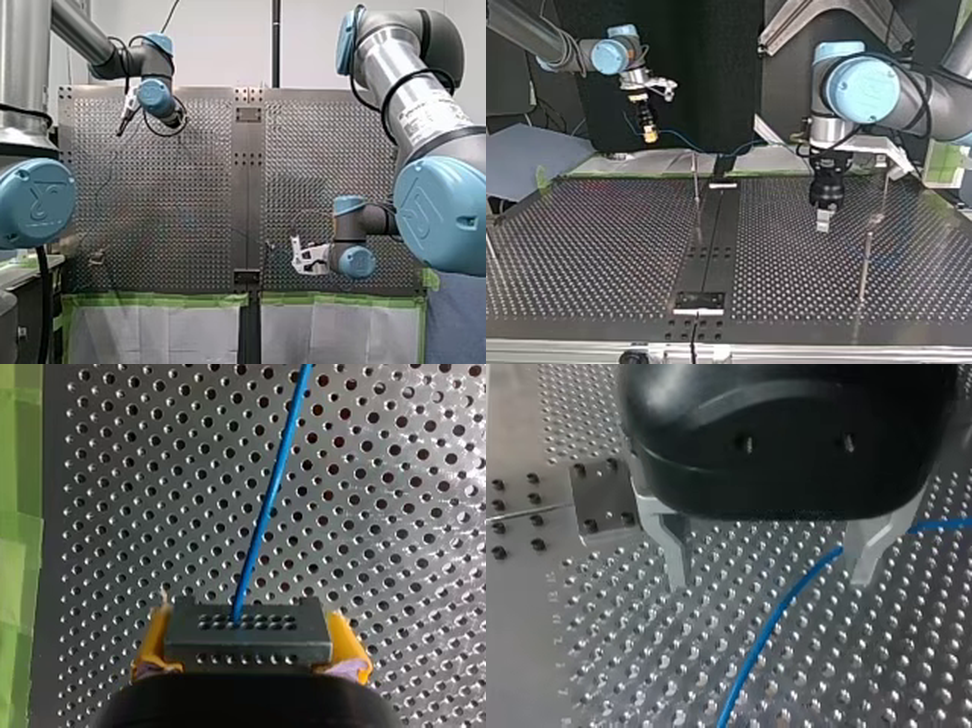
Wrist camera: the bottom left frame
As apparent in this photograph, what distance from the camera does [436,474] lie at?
13.25 inches

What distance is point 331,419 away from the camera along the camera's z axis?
1.106ft

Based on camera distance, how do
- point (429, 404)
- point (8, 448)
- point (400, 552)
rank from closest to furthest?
point (429, 404) < point (400, 552) < point (8, 448)

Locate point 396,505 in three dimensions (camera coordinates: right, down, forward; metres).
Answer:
(0.116, -0.030, 0.345)

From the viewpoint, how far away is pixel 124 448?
0.366 m

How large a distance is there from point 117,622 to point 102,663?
0.147 feet

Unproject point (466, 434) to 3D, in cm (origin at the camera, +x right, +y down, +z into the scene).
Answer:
(15.8, -7.9, 32.6)

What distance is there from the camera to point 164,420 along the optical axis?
1.167ft

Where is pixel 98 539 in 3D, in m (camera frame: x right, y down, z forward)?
(-0.123, -0.006, 0.389)

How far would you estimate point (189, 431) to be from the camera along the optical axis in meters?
0.355

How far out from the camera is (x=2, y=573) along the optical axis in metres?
0.412

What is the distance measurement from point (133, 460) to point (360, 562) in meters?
0.199

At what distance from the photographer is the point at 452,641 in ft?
1.203

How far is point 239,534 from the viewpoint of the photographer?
1.213 ft

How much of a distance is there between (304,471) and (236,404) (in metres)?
0.072

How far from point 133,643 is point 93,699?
75 millimetres

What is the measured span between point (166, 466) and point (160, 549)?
0.231ft

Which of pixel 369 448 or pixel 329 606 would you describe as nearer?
pixel 369 448

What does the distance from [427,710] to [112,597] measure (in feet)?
0.938

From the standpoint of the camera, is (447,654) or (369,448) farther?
(447,654)

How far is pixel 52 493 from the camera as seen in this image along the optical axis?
0.385m

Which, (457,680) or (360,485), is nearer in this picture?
(360,485)

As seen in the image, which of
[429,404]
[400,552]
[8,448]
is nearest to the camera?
[429,404]
